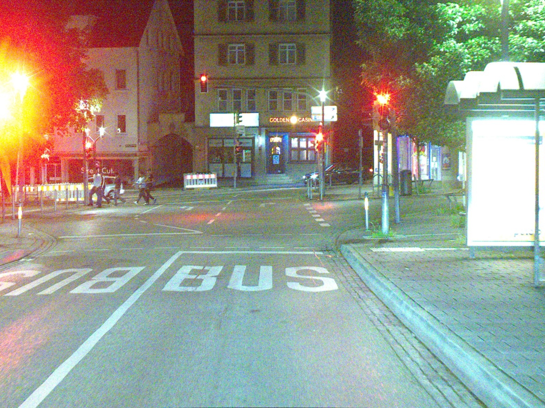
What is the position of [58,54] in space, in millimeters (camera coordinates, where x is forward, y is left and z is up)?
(51204, 9430, 6544)

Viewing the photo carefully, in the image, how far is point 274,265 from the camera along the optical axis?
1898cm

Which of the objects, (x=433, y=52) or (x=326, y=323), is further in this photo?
(x=433, y=52)

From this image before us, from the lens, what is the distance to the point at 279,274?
57.0 feet

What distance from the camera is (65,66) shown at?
51725 millimetres

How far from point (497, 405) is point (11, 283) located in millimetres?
10370

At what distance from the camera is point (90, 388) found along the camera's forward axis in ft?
26.9

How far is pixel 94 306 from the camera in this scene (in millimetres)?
13382

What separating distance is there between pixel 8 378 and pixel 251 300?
17.9ft

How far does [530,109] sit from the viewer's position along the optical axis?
54.6ft

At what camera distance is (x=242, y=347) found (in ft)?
33.0

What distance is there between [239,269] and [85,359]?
337 inches

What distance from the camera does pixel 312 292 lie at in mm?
14855

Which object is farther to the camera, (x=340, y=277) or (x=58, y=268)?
(x=58, y=268)

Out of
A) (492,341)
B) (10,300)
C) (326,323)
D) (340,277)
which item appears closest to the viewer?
(492,341)

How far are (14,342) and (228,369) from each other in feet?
8.93

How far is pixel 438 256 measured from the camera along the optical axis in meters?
19.0

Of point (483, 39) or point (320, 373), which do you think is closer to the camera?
point (320, 373)

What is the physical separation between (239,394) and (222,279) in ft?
28.2

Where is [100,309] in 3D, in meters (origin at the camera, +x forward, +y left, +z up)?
(12.97, 1.91, -1.17)

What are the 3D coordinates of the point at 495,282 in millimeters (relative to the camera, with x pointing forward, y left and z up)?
(14545, -2768, -971)

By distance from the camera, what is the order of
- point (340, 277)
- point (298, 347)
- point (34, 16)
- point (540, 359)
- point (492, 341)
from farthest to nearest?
1. point (34, 16)
2. point (340, 277)
3. point (298, 347)
4. point (492, 341)
5. point (540, 359)

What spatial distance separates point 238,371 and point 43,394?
5.36 ft
